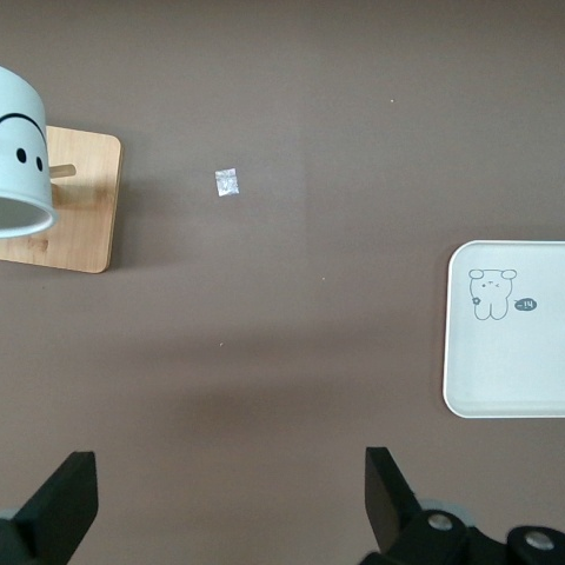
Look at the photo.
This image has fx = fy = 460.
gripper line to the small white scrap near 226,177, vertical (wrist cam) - up by 6.3 inches
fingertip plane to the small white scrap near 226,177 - 15.4 inches
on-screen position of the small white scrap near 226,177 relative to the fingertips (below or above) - above
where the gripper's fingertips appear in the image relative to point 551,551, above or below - above
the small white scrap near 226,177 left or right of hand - left
